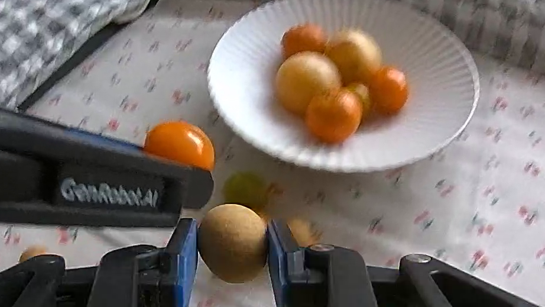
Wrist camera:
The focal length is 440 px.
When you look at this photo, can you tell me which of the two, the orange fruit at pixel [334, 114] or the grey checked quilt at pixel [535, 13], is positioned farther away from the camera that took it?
The grey checked quilt is the more distant one.
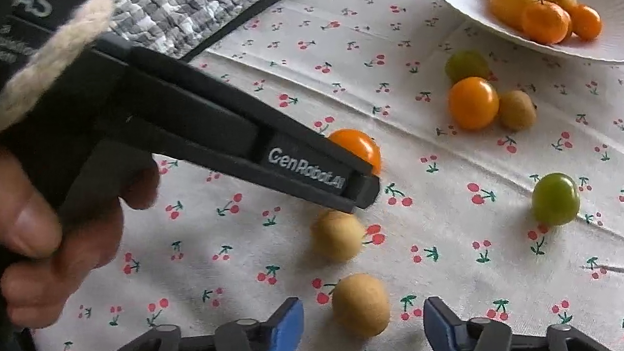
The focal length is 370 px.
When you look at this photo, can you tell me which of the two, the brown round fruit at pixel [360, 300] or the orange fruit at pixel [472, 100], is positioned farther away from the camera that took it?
The orange fruit is the more distant one.
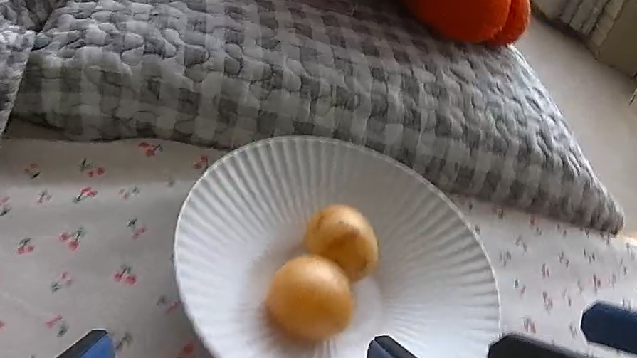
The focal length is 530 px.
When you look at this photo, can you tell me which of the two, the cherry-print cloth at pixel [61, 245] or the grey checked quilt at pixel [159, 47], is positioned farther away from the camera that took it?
The grey checked quilt is the more distant one.
